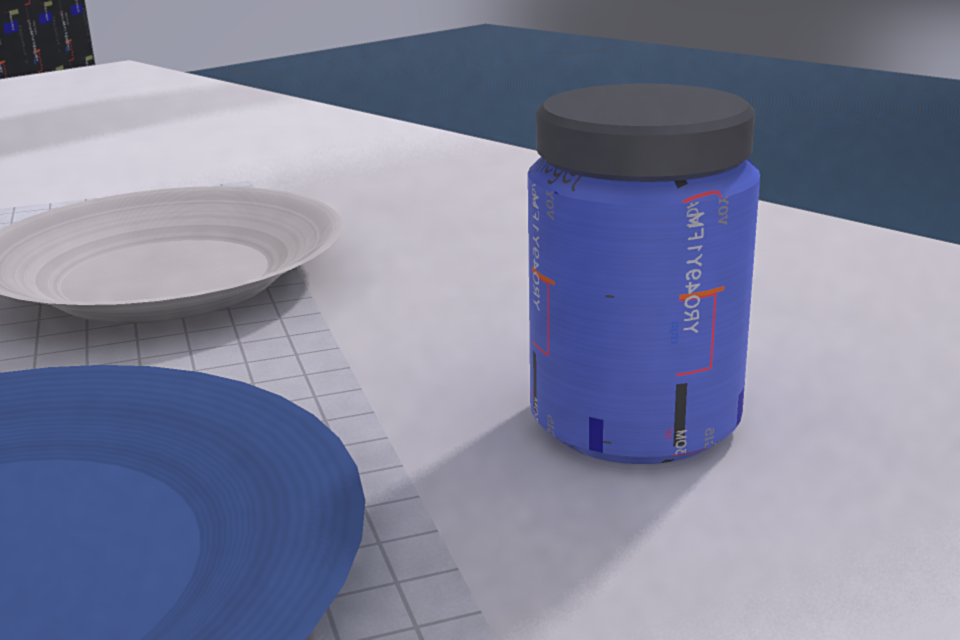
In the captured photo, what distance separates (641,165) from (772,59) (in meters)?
5.133

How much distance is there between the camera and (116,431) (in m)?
0.334

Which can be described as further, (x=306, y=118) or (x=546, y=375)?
(x=306, y=118)

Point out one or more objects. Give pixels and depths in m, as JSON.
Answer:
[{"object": "jar", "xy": [641, 268], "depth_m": 0.295}]

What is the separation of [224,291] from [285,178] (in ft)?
0.751

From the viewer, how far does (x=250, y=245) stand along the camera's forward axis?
50.7 cm

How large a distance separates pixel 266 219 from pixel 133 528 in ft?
0.811

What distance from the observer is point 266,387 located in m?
0.379

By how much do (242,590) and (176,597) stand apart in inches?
0.81

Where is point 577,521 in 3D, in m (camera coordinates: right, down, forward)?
(0.027, 0.055, 0.298)

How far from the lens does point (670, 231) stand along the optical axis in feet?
0.953

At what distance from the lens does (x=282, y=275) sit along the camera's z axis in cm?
48.2

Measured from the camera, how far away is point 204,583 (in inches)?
10.47

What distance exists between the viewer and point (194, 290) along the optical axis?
0.456m

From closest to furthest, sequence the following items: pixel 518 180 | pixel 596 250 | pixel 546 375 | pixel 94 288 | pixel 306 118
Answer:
pixel 596 250, pixel 546 375, pixel 94 288, pixel 518 180, pixel 306 118

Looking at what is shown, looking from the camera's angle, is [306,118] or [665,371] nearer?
[665,371]

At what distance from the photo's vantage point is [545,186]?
30.4cm

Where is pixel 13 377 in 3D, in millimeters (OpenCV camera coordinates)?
(-153, 19, 357)
